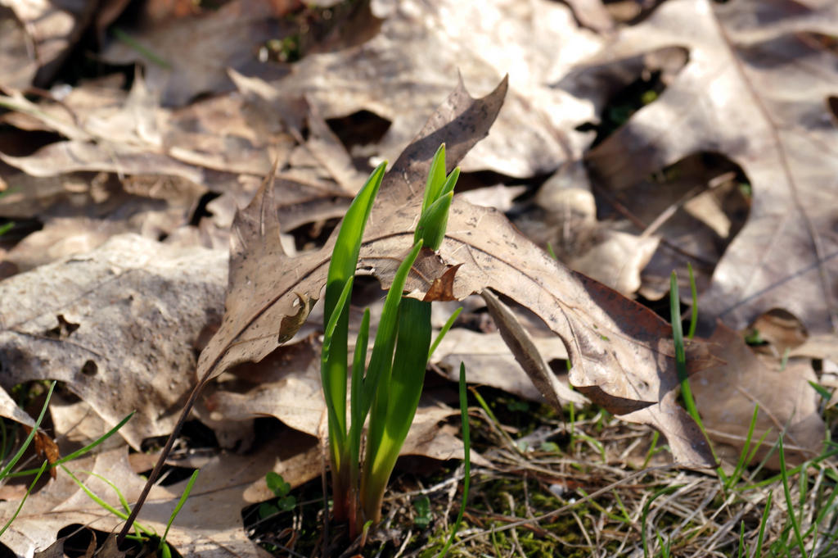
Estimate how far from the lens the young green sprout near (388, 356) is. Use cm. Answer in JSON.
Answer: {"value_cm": 23.0}
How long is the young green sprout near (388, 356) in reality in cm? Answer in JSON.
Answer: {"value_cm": 10.0}
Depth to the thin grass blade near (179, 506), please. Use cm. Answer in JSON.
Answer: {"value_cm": 23.3}
